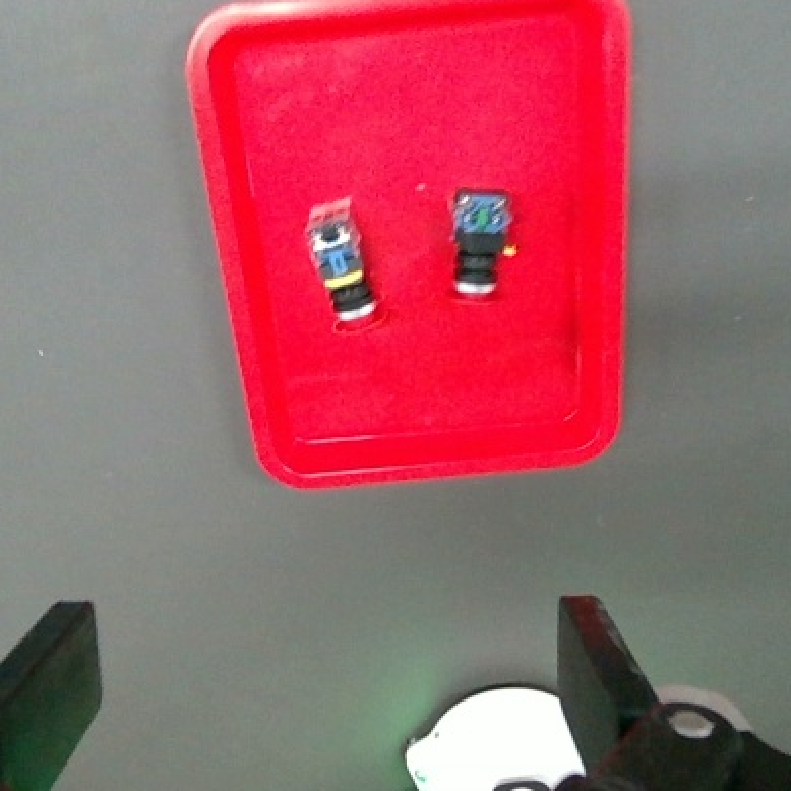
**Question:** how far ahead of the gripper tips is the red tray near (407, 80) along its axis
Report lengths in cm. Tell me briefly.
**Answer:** Around 35.2 centimetres forward.

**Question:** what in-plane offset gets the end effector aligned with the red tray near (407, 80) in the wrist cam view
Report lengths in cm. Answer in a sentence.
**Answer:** It needs 2.7 centimetres to the right and 20.4 centimetres up.

